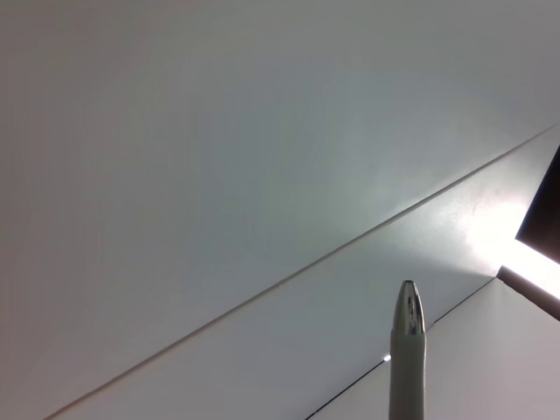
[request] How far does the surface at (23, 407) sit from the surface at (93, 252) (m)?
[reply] 0.151 m.
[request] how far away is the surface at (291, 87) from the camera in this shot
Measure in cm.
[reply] 42.3 cm.
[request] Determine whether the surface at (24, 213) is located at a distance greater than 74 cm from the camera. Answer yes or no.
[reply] No.
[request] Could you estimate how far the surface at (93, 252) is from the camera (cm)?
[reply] 38.9 cm.
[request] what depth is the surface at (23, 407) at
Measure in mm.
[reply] 430 mm.
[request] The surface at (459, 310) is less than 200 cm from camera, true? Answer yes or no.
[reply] Yes.
